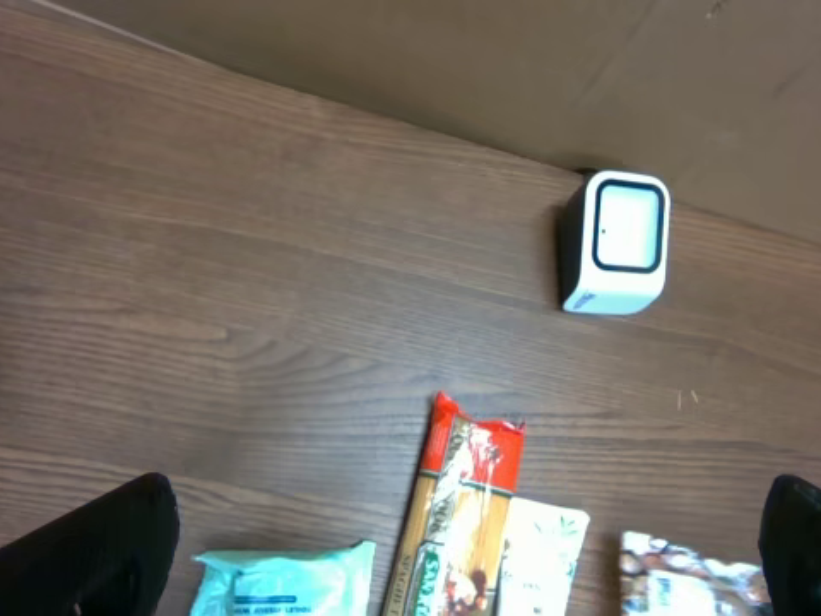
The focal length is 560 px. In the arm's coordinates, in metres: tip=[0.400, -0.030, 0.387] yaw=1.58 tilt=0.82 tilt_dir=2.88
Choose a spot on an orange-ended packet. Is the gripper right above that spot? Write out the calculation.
Orange-ended packet: at (445, 575)
Going straight down, the gripper lands at: (324, 496)
Gap right in the picture ≈ 0.094 m
Gap up in the picture ≈ -0.057 m
Picture right, in the arm's axes = (cos(yaw), sin(yaw)) = (cos(1.58), sin(1.58)) = (-0.009, 1.000)
Picture up, in the arm's axes = (-sin(yaw), cos(yaw)) = (-1.000, -0.009)
Move = gap right × picture right + gap up × picture up = 0.094 × (-0.009, 1.000) + (-0.057) × (-1.000, -0.009) = (0.056, 0.095) m
New position = tip + move = (0.400, -0.030) + (0.056, 0.095) = (0.456, 0.065) m
Distance to move = √(0.056² + 0.095²) = 0.110 m
Lined up (within 0.02 m)? 0.110 ≥ 0.02, so no
